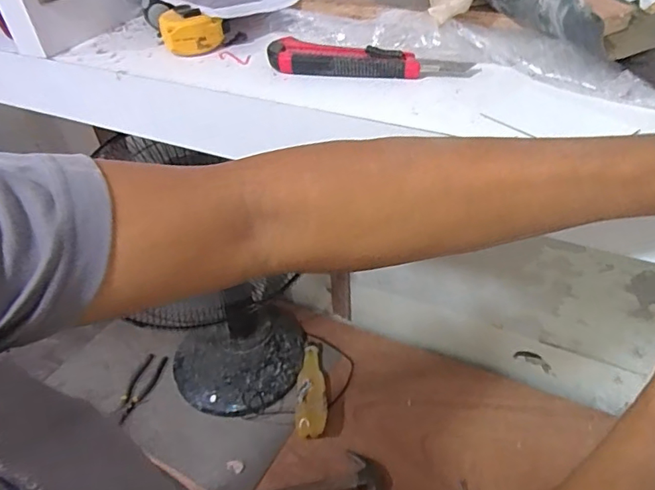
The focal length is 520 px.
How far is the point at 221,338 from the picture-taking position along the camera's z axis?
1.14 m

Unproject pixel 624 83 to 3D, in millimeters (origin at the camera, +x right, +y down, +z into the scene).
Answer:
(224, -122, 390)

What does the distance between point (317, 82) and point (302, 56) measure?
2.5cm

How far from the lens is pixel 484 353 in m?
1.09

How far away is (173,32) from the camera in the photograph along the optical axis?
0.48 metres

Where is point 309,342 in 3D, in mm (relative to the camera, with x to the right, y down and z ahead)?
(-41, 218, 1152)

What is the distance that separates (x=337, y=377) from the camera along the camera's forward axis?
1.11 metres

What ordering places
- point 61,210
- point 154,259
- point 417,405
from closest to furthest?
point 61,210 → point 154,259 → point 417,405

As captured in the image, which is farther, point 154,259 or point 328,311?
point 328,311

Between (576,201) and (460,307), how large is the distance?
791mm

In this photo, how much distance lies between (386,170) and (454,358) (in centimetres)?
92.7

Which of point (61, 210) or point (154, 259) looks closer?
point (61, 210)

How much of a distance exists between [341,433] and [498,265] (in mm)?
441

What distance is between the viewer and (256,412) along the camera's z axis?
42.05 inches

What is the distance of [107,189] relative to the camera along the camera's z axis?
0.26 metres

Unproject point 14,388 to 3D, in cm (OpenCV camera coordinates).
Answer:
(-14.8, 6.8, 24.5)

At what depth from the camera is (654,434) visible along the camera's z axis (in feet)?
1.00

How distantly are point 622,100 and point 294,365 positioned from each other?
2.888ft

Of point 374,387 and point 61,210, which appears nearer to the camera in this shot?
point 61,210

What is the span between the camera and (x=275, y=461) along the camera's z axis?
0.98 metres

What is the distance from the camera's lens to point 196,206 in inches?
11.21

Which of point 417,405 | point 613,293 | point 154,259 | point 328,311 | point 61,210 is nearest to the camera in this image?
point 61,210

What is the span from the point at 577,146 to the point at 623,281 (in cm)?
64.4
